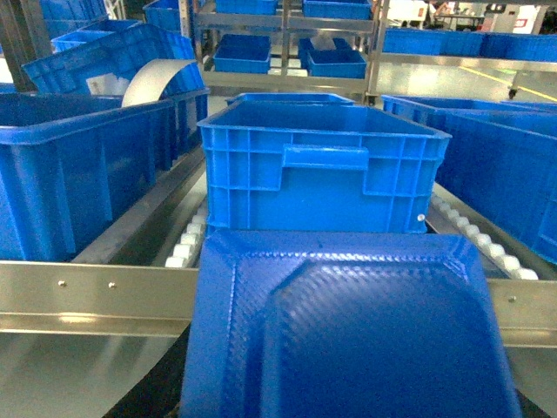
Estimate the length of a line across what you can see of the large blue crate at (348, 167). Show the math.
Actual size: about 29.0 cm
Opposite edges: (207, 164), (436, 169)
Size in pixels = sqrt((436 - 207)^2 + (169 - 164)^2) = 229 px
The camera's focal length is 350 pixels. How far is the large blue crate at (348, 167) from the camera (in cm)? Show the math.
Distance from the camera = focal length * actual size / size in pixels = 350 * 29.0 / 229 = 44.3 cm
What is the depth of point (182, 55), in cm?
99.6
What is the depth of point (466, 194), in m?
0.69
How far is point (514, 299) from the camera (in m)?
0.42
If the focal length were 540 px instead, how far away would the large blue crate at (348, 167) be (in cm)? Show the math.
Distance from the camera = focal length * actual size / size in pixels = 540 * 29.0 / 229 = 68.4 cm
